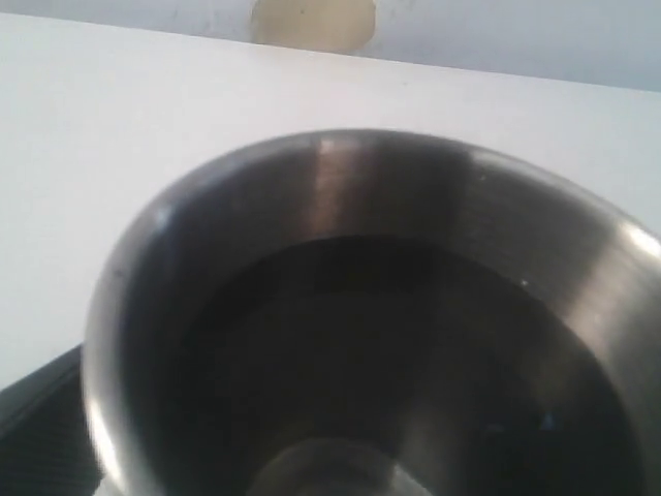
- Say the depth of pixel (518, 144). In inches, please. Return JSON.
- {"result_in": 15.8}
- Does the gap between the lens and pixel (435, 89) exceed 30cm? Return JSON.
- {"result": true}
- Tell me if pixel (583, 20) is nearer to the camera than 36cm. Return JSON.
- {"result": false}
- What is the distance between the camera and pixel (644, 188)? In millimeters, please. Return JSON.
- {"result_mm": 370}
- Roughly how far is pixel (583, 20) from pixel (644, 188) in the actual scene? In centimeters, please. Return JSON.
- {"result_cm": 21.4}
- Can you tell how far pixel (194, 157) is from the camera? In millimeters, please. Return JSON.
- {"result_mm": 318}
